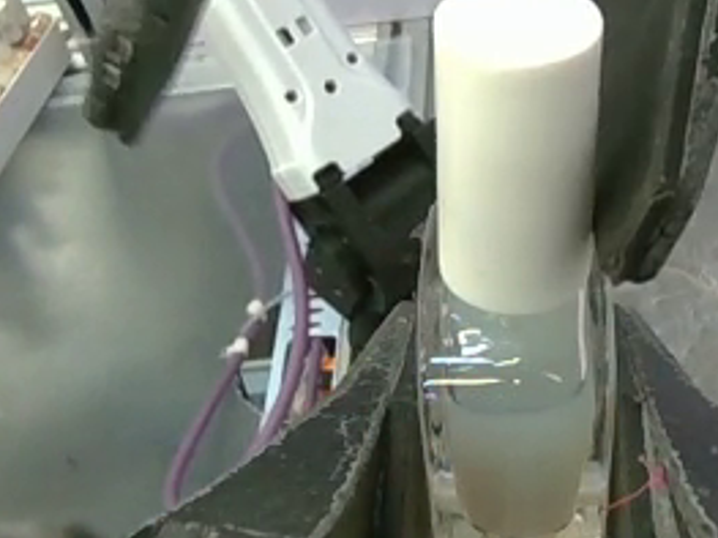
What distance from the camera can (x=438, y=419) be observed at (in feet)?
0.37

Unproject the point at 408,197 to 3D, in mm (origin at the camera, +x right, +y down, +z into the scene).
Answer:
(24, -33, 498)

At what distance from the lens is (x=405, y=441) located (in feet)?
0.41

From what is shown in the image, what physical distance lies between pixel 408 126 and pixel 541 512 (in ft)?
1.30

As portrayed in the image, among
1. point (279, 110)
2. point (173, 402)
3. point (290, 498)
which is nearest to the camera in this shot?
point (290, 498)

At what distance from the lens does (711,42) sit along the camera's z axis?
0.319 ft

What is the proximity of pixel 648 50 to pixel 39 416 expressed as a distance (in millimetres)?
582

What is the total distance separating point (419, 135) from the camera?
1.652 feet

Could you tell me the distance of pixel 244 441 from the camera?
59.7 centimetres

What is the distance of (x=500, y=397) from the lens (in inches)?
4.31

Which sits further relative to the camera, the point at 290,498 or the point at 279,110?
the point at 279,110

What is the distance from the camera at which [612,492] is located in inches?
4.62

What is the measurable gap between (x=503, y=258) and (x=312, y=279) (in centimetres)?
42.0

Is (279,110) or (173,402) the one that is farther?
(173,402)

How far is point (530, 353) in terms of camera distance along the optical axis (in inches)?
4.24

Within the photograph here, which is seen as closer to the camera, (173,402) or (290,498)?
(290,498)

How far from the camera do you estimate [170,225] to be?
2.377 feet

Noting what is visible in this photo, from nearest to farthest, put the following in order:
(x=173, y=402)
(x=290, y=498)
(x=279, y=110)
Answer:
(x=290, y=498) → (x=279, y=110) → (x=173, y=402)

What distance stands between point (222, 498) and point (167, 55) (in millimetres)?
38

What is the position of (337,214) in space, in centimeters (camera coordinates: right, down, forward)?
(-0.8, -2.5, 48.7)

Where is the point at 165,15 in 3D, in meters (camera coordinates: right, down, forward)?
(-0.016, -0.022, 0.093)
